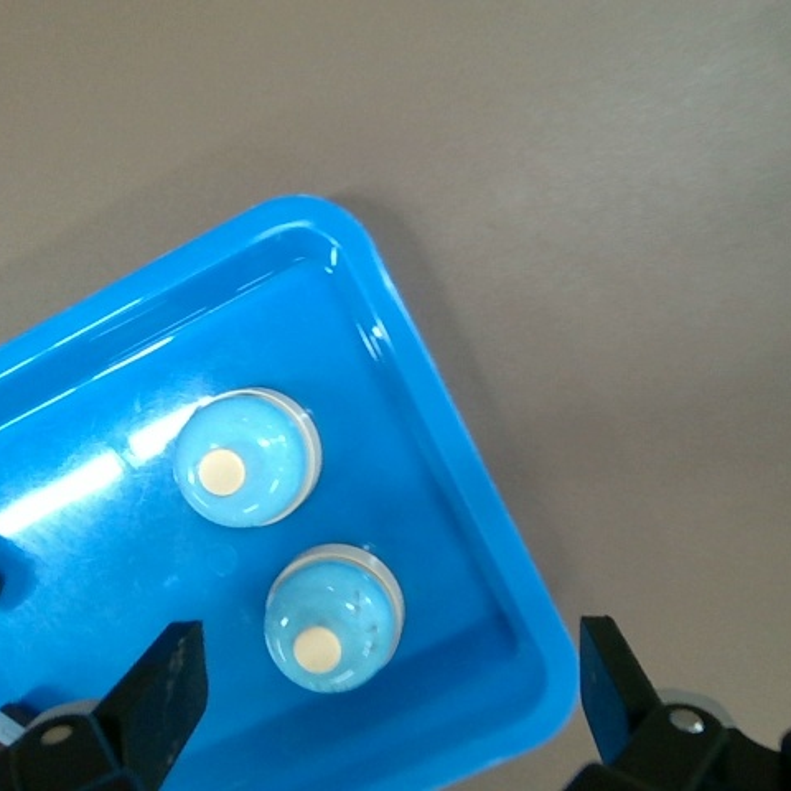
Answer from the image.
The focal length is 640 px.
- How far across, left or right, is the blue tray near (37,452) from the jaws?
- left 184 millimetres
- How much more forward travel do the fingers need to be level with the blue tray?
- 153 millimetres
- I'm the arm. In my wrist camera, how far is the blue tray above or below where I'm pointing?
- up 15 millimetres
